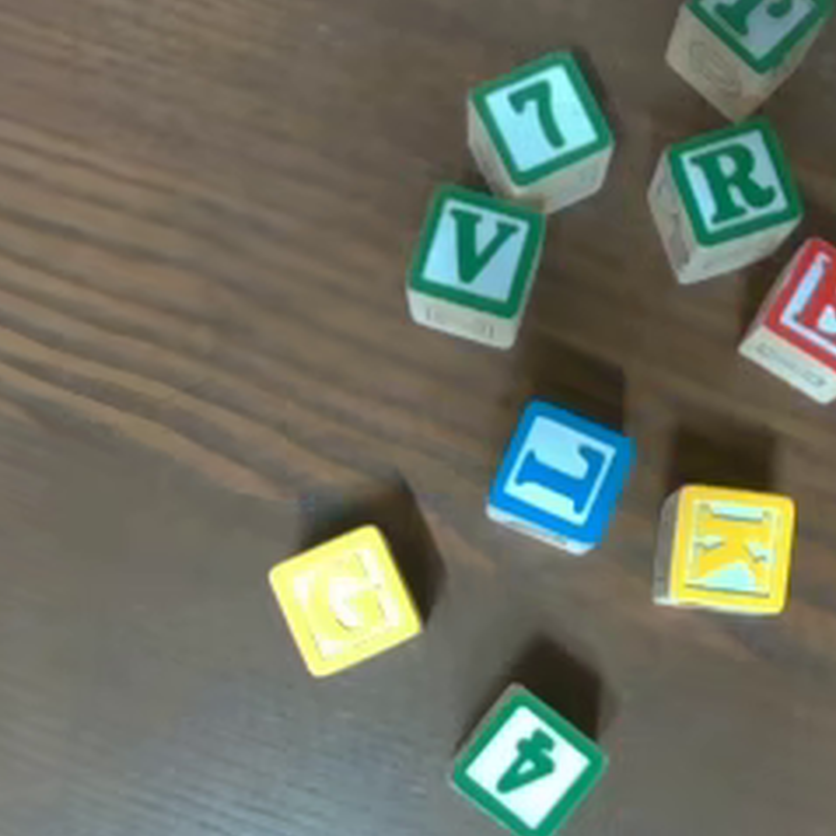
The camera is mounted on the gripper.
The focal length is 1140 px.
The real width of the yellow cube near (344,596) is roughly 29 millimeters.
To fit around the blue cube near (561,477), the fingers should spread 31 millimeters.
